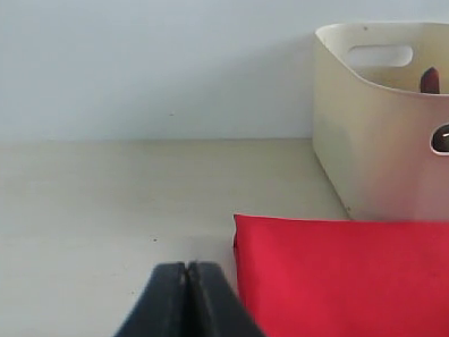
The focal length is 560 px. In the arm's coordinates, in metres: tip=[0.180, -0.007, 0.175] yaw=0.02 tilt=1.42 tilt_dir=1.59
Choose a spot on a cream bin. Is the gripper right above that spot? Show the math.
Cream bin: at (423, 156)
Spot straight below the gripper: below the picture
Gap right in the picture ≈ 0.199 m
Gap up in the picture ≈ 0.318 m
Picture right, in the arm's axes = (cos(yaw), sin(yaw)) = (cos(0.02), sin(0.02)) = (1.000, 0.020)
Picture up, in the arm's axes = (-sin(yaw), cos(yaw)) = (-0.020, 1.000)
Move = gap right × picture right + gap up × picture up = 0.199 × (1.000, 0.020) + 0.318 × (-0.020, 1.000) = (0.193, 0.322) m
New position = tip + move = (0.180, -0.007) + (0.193, 0.322) = (0.373, 0.315) m
Distance to move = √(0.193² + 0.322²) = 0.375 m
Lined up (within 0.02 m)? 0.375 ≥ 0.02, so no
